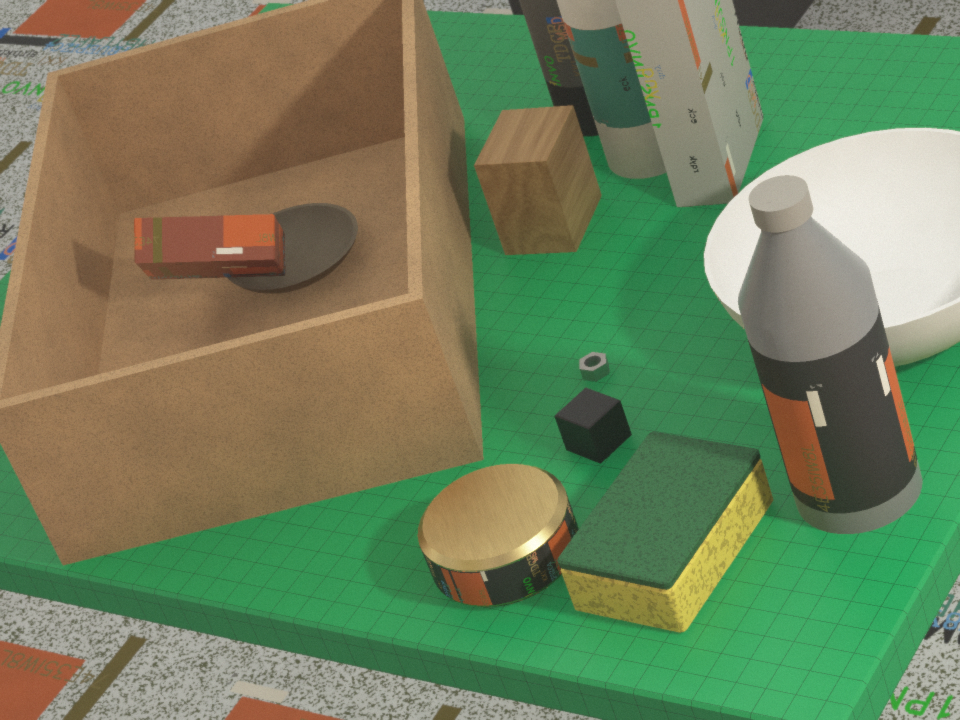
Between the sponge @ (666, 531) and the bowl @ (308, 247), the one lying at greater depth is the bowl.
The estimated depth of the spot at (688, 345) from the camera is one hundred sixty centimetres.
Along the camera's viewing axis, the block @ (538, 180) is one hundred sixty-eight centimetres out.
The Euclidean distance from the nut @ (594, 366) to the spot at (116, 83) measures forty-four centimetres.
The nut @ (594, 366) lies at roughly one hundred sixty centimetres from the camera.
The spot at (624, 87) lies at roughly one hundred seventy-one centimetres from the camera.
